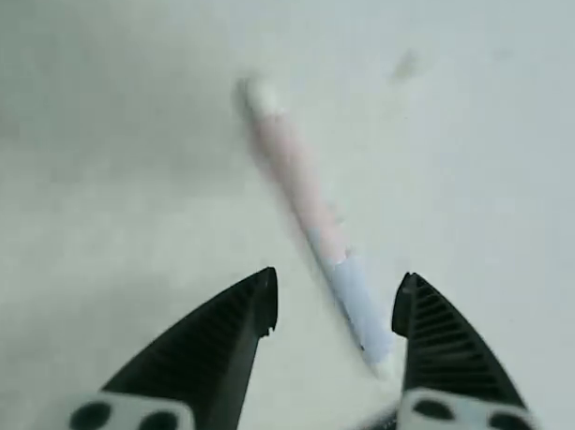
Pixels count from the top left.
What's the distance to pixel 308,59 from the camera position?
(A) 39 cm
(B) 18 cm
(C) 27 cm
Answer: (B)
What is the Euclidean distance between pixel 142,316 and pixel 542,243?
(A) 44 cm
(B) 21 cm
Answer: (B)
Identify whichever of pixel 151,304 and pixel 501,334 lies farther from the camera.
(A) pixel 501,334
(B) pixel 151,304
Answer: (A)
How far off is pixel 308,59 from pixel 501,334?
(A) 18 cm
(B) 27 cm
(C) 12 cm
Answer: (A)
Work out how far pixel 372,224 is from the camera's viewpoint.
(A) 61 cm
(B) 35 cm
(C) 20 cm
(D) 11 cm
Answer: (C)
